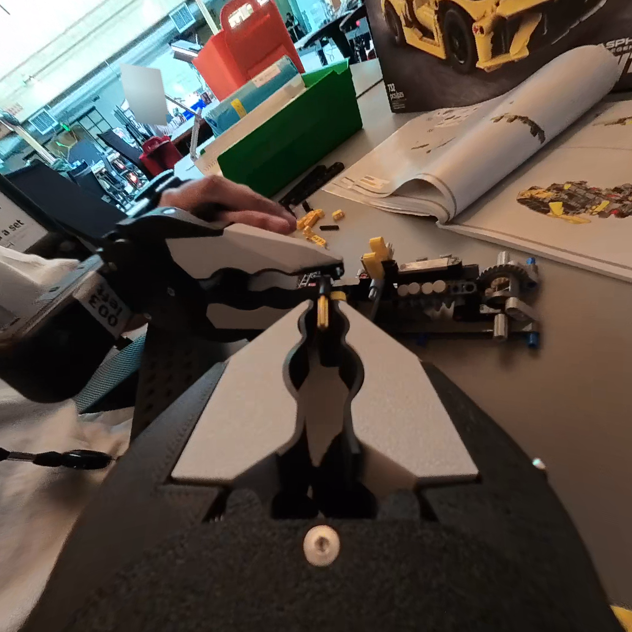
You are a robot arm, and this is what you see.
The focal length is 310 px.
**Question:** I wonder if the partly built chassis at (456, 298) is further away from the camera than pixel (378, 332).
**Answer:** Yes

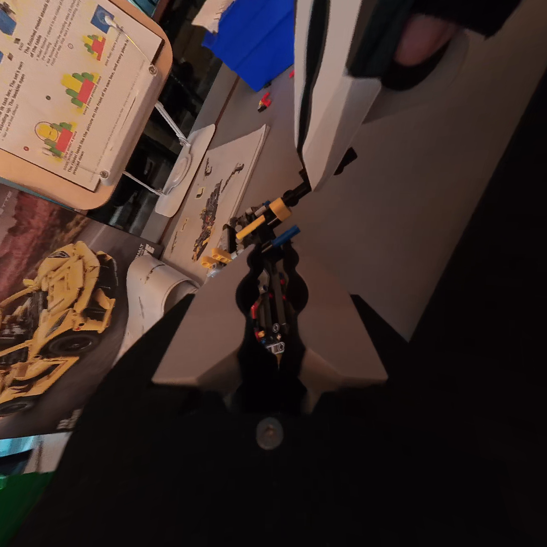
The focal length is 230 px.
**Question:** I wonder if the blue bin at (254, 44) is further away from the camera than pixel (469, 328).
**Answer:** Yes

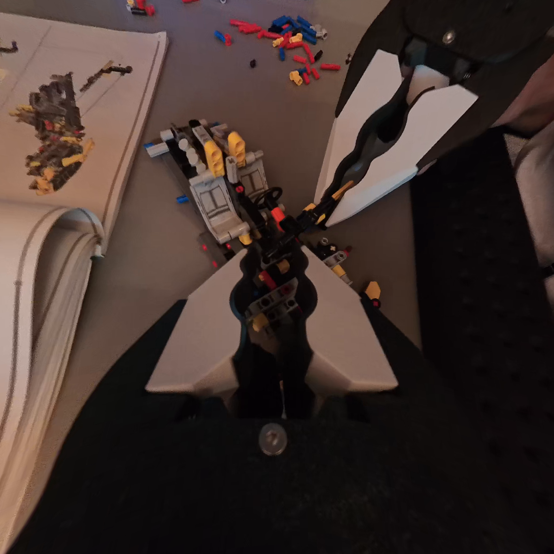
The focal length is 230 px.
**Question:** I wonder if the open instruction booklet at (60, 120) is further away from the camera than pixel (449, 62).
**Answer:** Yes

